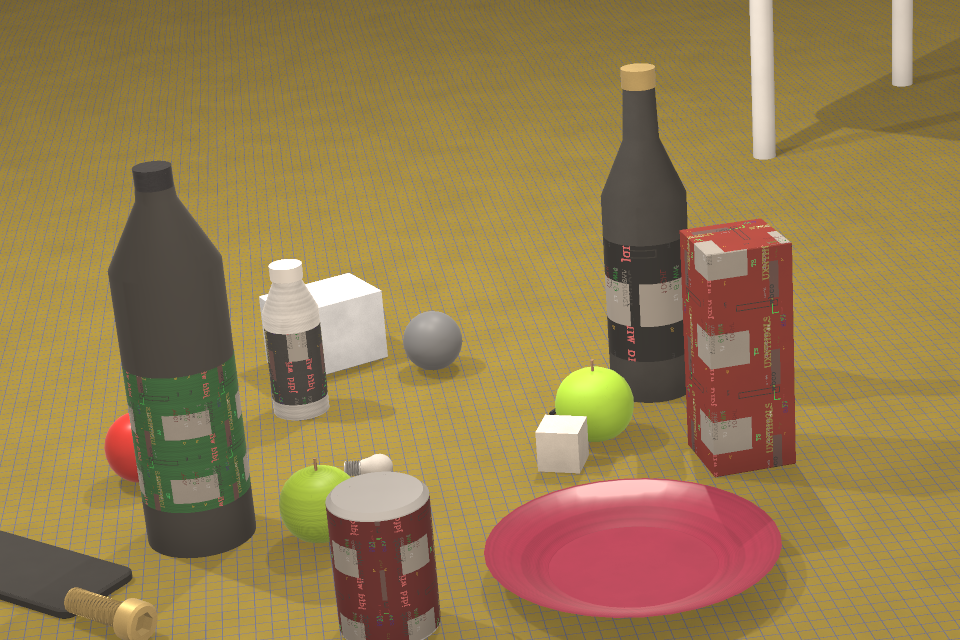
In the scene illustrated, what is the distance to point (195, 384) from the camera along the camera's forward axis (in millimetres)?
1513

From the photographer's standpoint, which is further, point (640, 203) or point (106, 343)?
point (106, 343)

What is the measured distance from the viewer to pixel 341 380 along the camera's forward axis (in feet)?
6.184

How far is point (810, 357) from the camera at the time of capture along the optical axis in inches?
72.94

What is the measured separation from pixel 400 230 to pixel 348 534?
37.76 inches

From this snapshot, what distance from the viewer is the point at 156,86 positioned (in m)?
3.055

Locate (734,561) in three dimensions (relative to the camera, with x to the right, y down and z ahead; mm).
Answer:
(191, 181, 1474)

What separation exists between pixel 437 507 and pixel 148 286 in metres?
0.310

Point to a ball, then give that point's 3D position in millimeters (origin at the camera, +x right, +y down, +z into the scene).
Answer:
[432,340], at (-45, 19, 1858)

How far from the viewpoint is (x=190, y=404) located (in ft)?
4.978

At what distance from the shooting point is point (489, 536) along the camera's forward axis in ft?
4.954

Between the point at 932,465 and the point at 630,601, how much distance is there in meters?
0.330

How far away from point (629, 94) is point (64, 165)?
3.895 ft

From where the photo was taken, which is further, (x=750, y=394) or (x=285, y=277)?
(x=285, y=277)

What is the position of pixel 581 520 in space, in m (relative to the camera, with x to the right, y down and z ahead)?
(0.080, 0.158, 1.554)

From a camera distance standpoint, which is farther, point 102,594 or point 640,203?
point 640,203

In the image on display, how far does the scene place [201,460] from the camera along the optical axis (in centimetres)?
153.5

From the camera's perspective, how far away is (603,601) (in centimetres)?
144.2
